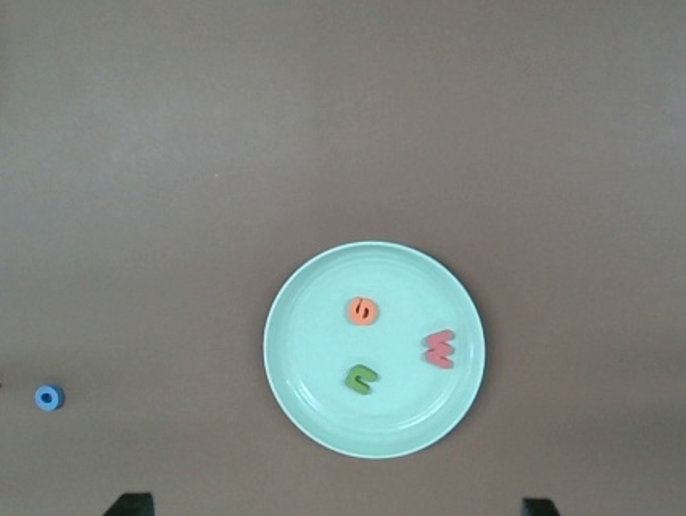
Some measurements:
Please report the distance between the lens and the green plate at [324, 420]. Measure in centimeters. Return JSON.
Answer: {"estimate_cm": 58.1}
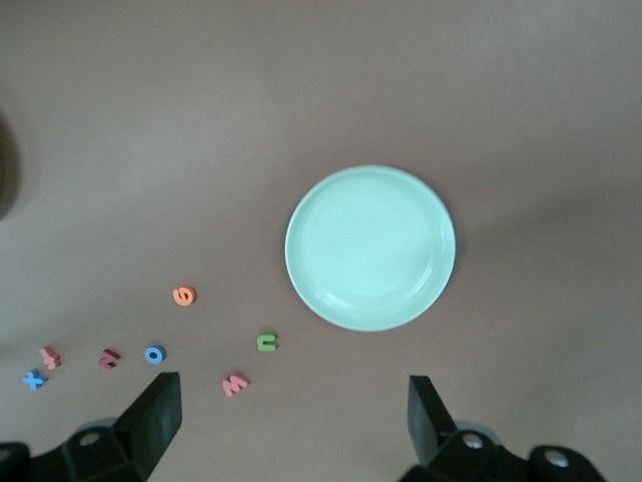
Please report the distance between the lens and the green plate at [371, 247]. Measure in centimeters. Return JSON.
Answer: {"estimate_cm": 47.4}
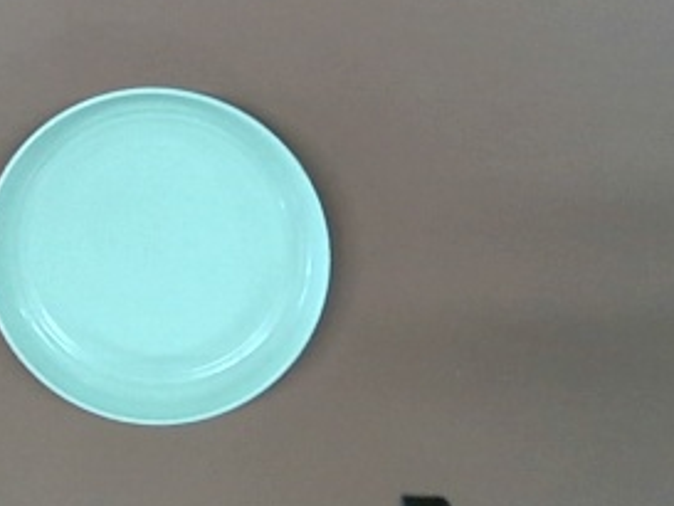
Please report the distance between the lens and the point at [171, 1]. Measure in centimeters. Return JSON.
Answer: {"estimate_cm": 52.4}
